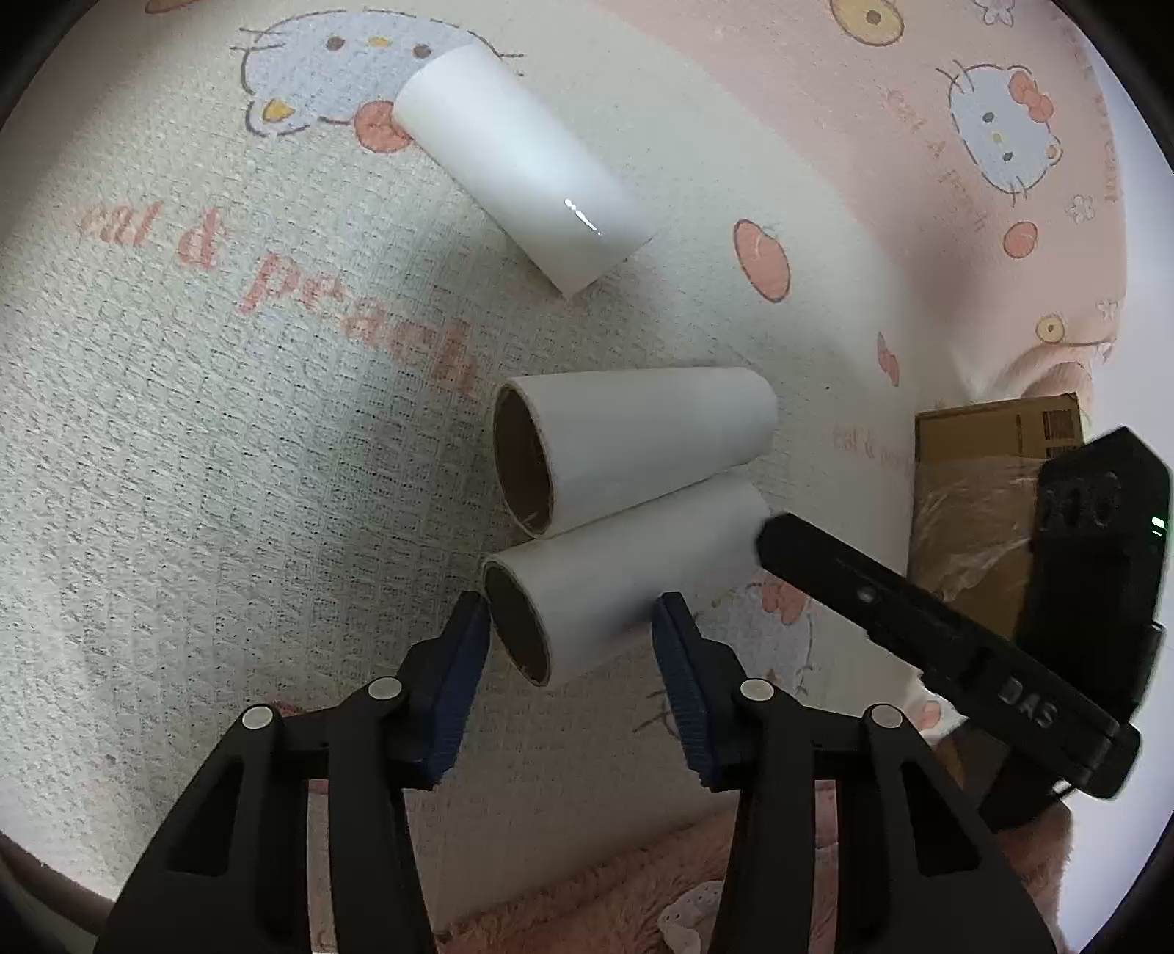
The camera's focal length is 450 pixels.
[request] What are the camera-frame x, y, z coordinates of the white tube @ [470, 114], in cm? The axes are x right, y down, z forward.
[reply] (-3.8, -12.9, 10.9)
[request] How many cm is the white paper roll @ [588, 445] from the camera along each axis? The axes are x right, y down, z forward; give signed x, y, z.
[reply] (0.2, -1.2, 11.1)
